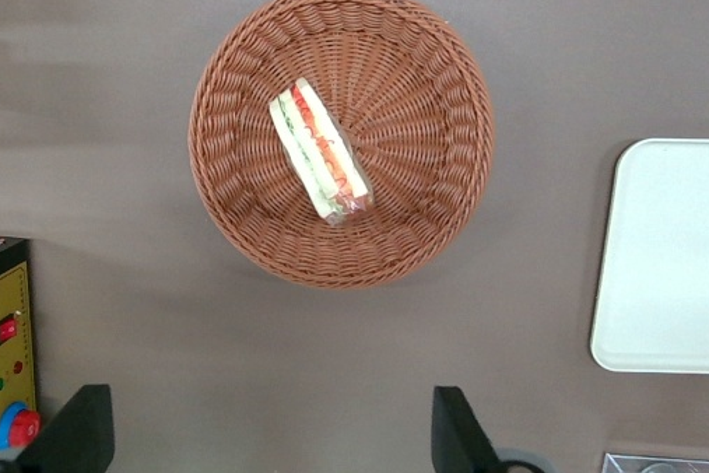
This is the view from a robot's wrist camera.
pointing line of jaws within 3.4cm of the sandwich @ (319,153)
Write 1 for yes and 0 for no.
0
How far should the fingers shift up or down, in the wrist frame, to be in line with the basket @ (425,60)? Tell me briefly.
Just 14.4cm up.
Along the gripper's pointing direction, how far is the fingertip plane from the sandwich @ (319,153)? Tell me briefly.
Around 33.2cm forward.
Is the basket @ (425,60) on the left or right of the gripper as seen in the photo? Tell me briefly.
It's right for the basket @ (425,60).
